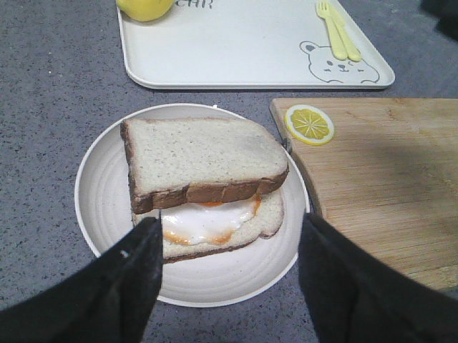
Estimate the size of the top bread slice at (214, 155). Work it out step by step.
True span ≈ 13.8 cm
Edge pixels: (129, 166), (280, 147)
Span in pixels = √((280 - 129)² + (166 - 147)²) = 152 px
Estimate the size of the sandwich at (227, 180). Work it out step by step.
True span ≈ 13.2 cm
Edge pixels: (130, 193), (287, 172)
Span in pixels = √((287 - 130)² + (193 - 172)²) = 158 px
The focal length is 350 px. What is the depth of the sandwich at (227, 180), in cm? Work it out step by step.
Depth = focal length · true span / span in pixels = 350 · 13.2 / 158 = 29.2 cm
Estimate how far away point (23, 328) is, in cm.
6.1
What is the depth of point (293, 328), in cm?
27.2
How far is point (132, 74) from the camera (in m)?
0.39
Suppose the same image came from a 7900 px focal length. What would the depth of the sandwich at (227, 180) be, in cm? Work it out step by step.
Depth = focal length · true span / span in pixels = 7900 · 13.2 / 158 = 660.0 cm
